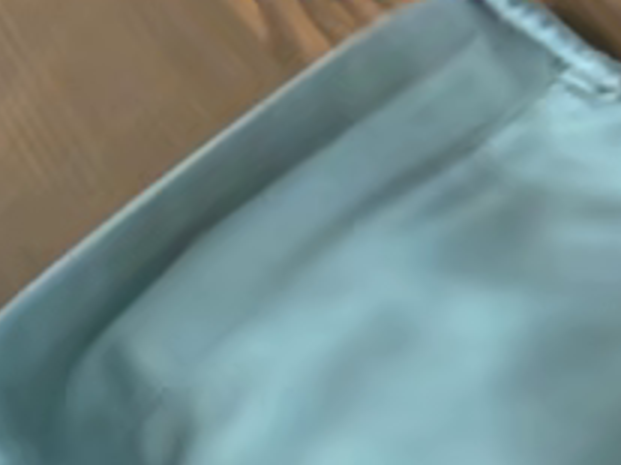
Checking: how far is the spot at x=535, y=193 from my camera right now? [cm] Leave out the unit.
28.7

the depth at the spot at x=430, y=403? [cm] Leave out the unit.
26.7

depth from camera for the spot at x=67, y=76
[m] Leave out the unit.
0.353

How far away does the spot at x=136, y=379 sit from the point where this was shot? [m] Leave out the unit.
0.293

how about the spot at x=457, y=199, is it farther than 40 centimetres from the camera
no

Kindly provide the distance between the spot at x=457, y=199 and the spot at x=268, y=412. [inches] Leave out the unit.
3.3

